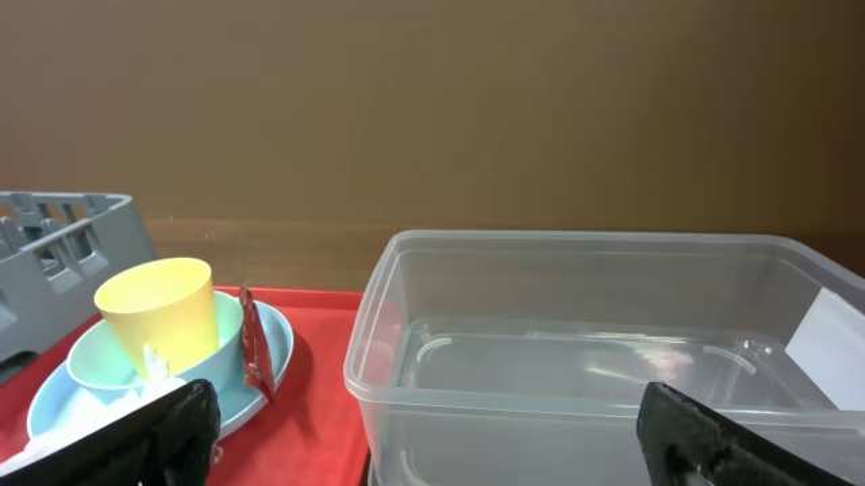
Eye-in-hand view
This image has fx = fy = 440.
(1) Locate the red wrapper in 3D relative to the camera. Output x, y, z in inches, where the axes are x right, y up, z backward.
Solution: [-4.9, -2.9, -12.3]
